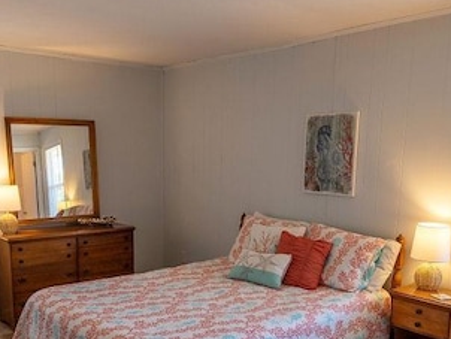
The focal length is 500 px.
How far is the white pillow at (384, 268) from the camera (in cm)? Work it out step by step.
Edge pixels: (394, 240), (374, 291)
Physical size: about 37.4 cm
Apparent size = sqrt((394 - 374)^2 + (291 - 240)^2) = 55 px
Distance from the camera = focal length * physical size / apparent size = 500 * 37.4 / 55 = 340.0 cm
